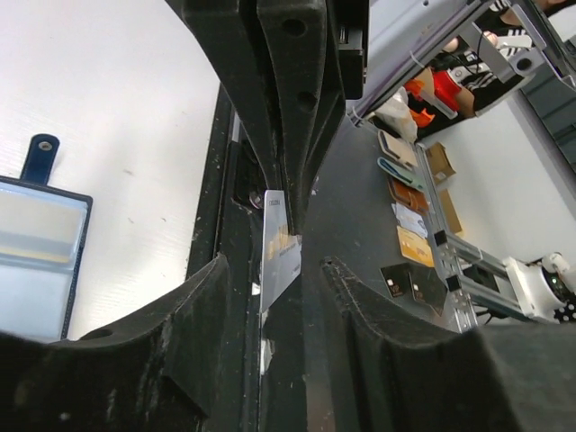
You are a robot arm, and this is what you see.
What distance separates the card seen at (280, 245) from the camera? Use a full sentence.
In camera coordinates, the card seen at (280, 245) has a depth of 17.9 centimeters.
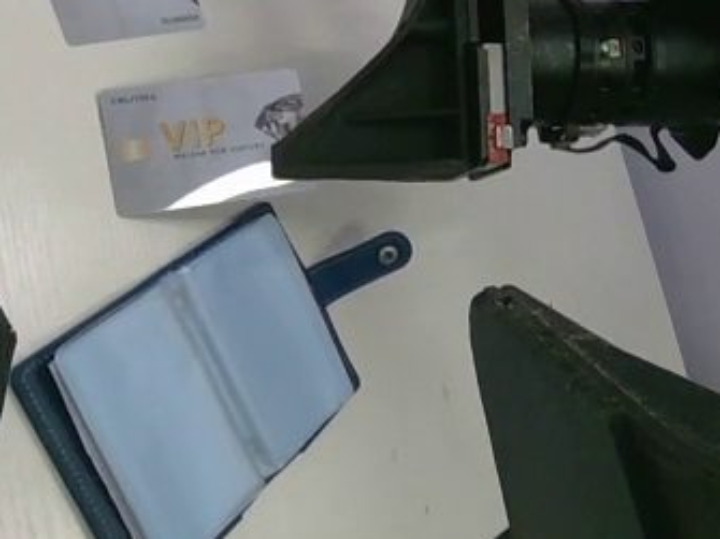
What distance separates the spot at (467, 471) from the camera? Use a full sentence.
In camera coordinates, the spot at (467, 471) has a depth of 49.1 centimeters.
